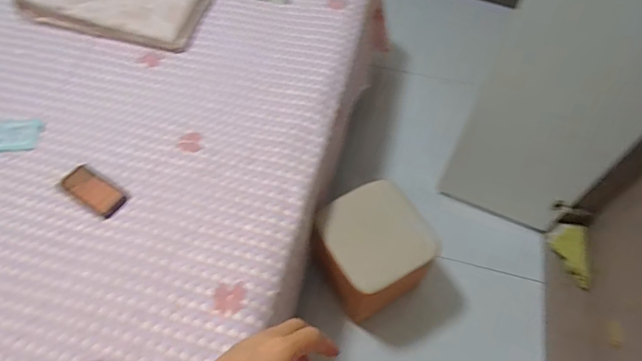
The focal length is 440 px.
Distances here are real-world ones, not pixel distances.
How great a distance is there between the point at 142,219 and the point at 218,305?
28.6 centimetres

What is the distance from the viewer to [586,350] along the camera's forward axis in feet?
3.873

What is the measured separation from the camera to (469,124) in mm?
1470

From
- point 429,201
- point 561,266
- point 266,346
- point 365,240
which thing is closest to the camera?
point 266,346

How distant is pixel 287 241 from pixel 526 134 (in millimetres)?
862

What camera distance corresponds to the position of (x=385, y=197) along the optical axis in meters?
1.221

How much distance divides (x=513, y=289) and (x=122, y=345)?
1.143m

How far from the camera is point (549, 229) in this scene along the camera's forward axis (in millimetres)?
1423

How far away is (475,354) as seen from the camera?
136.5 centimetres

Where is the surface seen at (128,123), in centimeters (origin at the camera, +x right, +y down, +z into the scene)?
(-51.0, -15.2, 114.3)

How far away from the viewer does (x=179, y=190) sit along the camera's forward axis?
3.477 ft

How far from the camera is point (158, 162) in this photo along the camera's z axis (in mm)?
1094

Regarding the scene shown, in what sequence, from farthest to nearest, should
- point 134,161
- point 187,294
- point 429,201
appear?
point 429,201
point 134,161
point 187,294

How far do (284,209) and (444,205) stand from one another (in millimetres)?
773

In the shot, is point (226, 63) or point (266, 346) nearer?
point (266, 346)

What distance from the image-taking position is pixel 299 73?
1234 millimetres

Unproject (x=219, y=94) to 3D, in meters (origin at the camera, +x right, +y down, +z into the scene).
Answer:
(-0.281, -0.240, 1.199)

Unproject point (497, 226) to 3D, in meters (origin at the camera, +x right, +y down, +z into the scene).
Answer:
(0.606, 0.156, 1.511)

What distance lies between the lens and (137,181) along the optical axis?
1060 mm

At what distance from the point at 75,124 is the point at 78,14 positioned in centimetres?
37.3

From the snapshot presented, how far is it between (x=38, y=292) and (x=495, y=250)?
1305mm

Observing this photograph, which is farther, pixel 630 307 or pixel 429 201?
pixel 429 201
